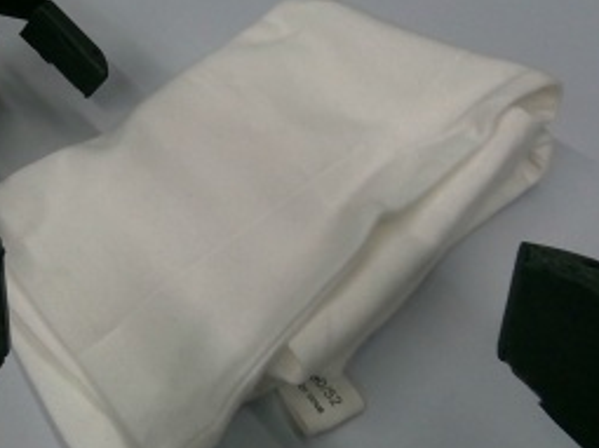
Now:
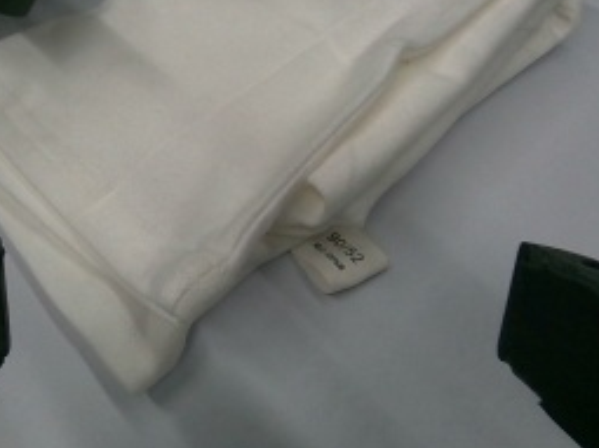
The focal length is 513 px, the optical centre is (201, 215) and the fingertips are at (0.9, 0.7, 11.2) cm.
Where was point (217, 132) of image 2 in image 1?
[212, 277]
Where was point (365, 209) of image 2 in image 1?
[343, 362]
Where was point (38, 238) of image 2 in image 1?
[48, 365]
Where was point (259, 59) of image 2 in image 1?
[253, 202]
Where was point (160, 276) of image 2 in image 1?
[154, 433]
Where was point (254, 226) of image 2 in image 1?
[240, 389]
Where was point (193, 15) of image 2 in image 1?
[195, 152]
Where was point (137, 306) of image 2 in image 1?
[135, 447]
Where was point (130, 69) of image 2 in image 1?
[136, 206]
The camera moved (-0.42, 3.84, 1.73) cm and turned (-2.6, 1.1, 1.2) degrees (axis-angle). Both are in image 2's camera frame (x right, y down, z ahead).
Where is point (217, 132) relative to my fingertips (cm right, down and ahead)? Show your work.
Match in image 1: (212, 277)
Lens distortion: small
Without the rotation = (212, 277) rotated by (2.6, -1.1, -1.2) degrees = (203, 253)
Shift in y = 253 − 132 = 121 px
Pixels from centre = 253 − 215 = 38 px
Depth = (focal length × move down − pixels from centre × move ahead) / shift = (513 × 3.84 − 38 × 1.73) / 121 = (1969.92 − 65.74) / 121 = 1904.18 / 121 = 15.7 cm
Right of the camera = (x − centre x) × depth / focal length = (217 − 201) × 15.7 / 513 = 0.5 cm
Down from the camera = (y − centre y) × depth / focal length = (132 − 215) × 15.7 / 513 = -2.5 cm
Offset = (right, down, depth) − fingertips = (0.5, -2.5, 15.7) − (0.9, 0.7, 11.2) = (-0.4, -3.2, 4.5) cm
Between the fingers? no
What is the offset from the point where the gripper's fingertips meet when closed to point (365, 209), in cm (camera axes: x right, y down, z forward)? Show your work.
Match in image 1: (343, 362)
Lens distortion: small
Without the rotation = (343, 362) rotated by (2.6, -1.1, -1.2) degrees = (334, 334)
Shift in y = 334 − 209 = 125 px
Pixels from centre = 334 − 215 = 119 px
Depth = (focal length × move down − pixels from centre × move ahead) / shift = (513 × 3.84 − 119 × 1.73) / 125 = (1969.92 − 205.87) / 125 = 1764.05 / 125 = 14.1 cm
Right of the camera = (x − centre x) × depth / focal length = (365 − 201) × 14.1 / 513 = 4.5 cm
Down from the camera = (y − centre y) × depth / focal length = (209 − 215) × 14.1 / 513 = -0.2 cm
Offset = (right, down, depth) − fingertips = (4.5, -0.2, 14.1) − (0.9, 0.7, 11.2) = (3.6, -0.9, 2.9) cm
Between the fingers? no
